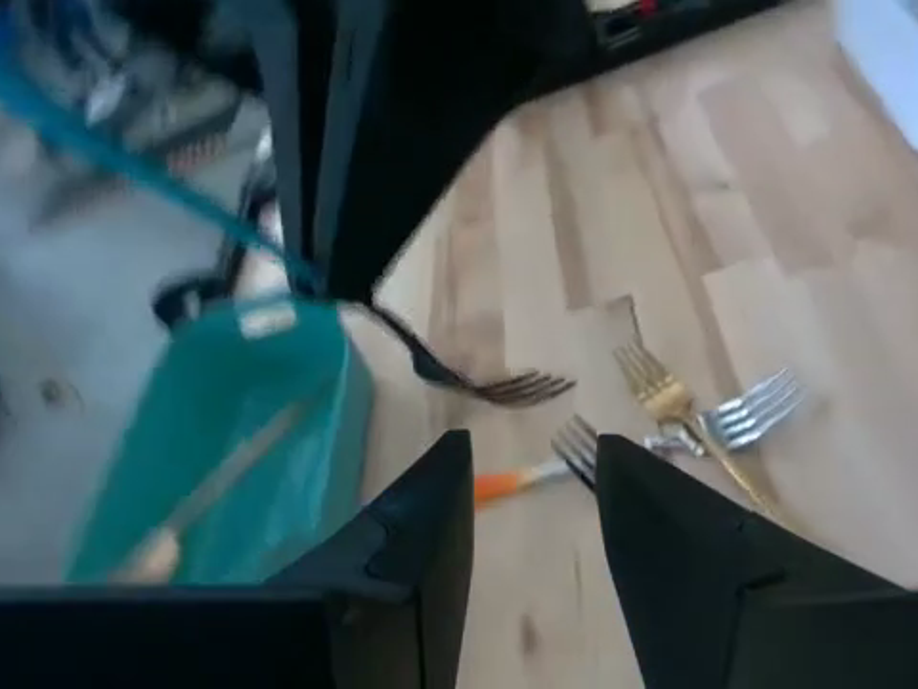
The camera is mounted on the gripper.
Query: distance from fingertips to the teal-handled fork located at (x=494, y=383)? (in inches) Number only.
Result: 11.5
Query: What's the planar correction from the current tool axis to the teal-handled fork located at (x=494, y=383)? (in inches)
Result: 0.1 left, 4.0 down
